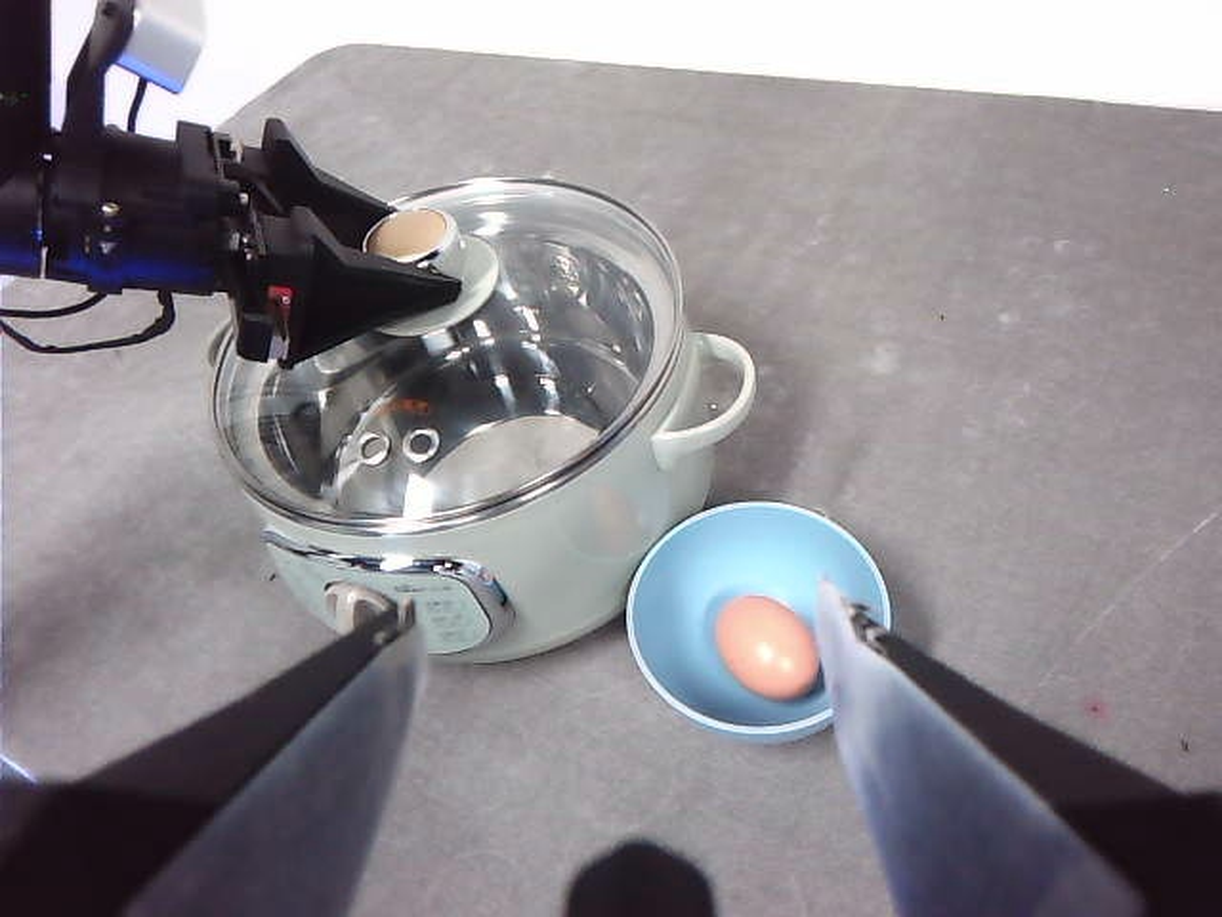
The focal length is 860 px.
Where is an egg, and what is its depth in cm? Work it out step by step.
Pixel: (766, 644)
Endpoints: (725, 605), (810, 690)
Size in the image = √((810 − 725)² + (690 − 605)²) = 120 px
True size ≈ 5.6 cm
Distance from the camera = focal length × true size / size in the image = 860 × 5.6 / 120 = 40.1 cm
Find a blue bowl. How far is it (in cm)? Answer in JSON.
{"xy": [739, 549], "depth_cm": 43.8}
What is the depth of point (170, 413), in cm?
62.4
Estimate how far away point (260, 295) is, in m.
0.344
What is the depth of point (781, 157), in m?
0.702
